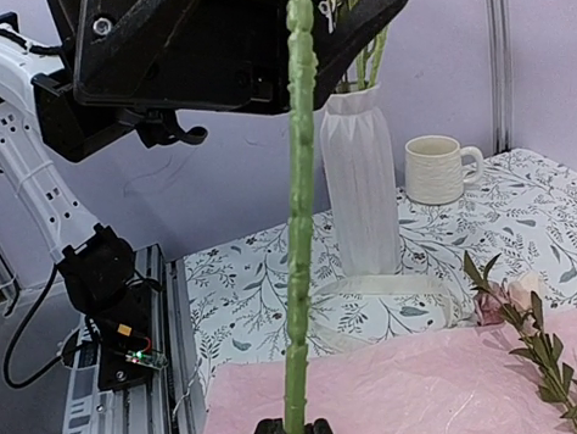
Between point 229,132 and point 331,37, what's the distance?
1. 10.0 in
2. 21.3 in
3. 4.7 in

2

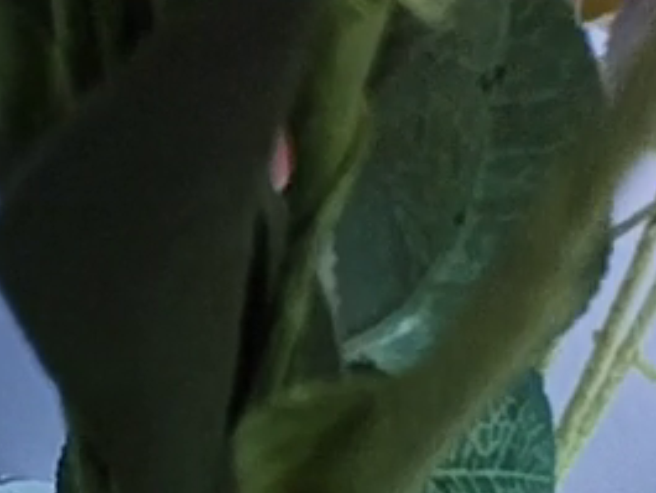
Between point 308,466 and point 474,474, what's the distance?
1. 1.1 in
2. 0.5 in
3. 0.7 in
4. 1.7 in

4

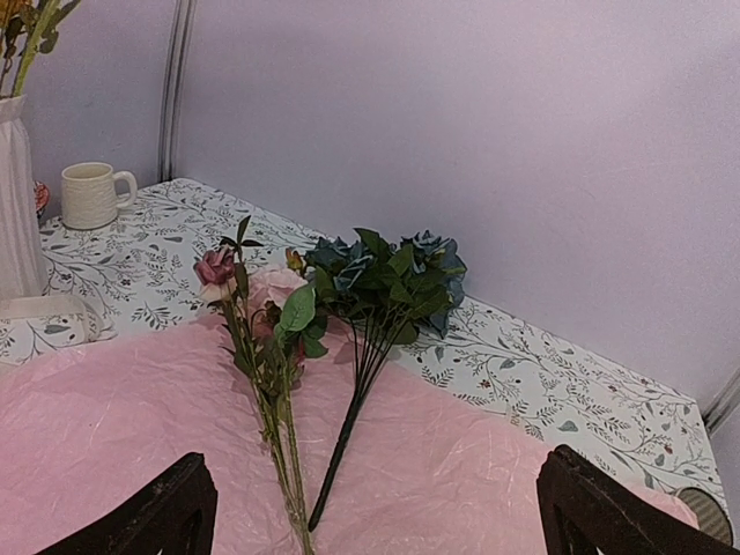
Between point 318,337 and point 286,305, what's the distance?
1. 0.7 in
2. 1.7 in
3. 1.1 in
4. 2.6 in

4

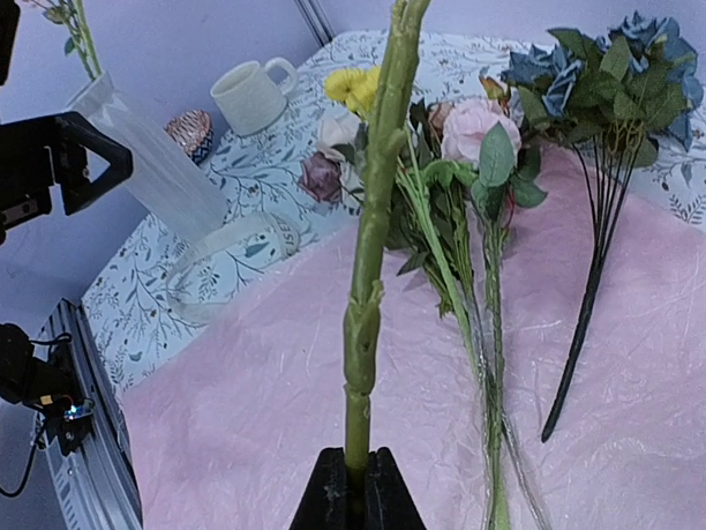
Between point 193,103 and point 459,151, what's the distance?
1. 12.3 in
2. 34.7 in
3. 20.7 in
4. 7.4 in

3

